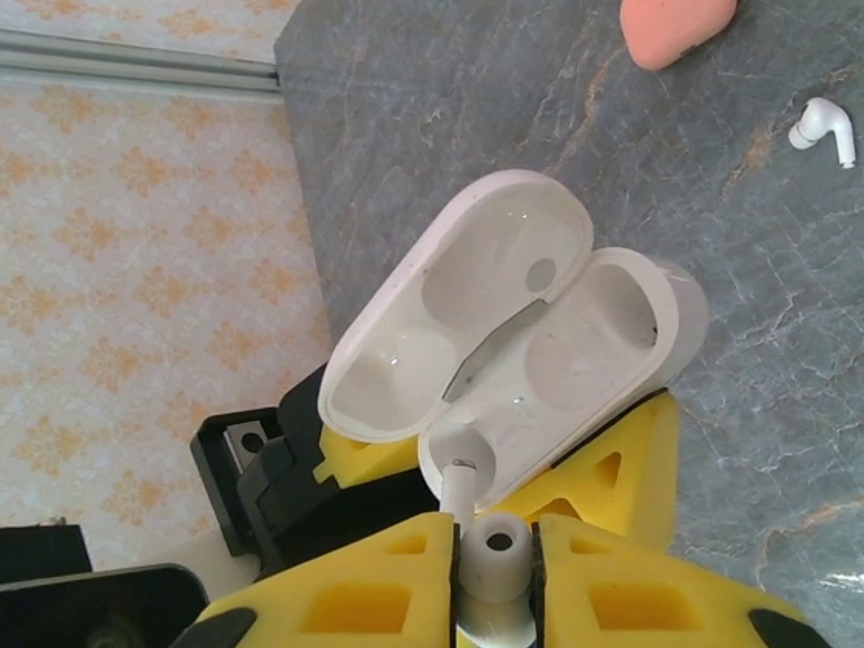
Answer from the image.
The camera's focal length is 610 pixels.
How far do you reckon the white earbud seen at column 824, row 118 is from the charging case seen at column 509, row 335?
(a) 22.1 cm (b) 206.2 cm (c) 97.9 cm (d) 46.5 cm
a
Planning a pinch grasp on the charging case seen at column 509, row 335: how wide is it?
(a) 4.2 cm (b) 2.4 cm
a
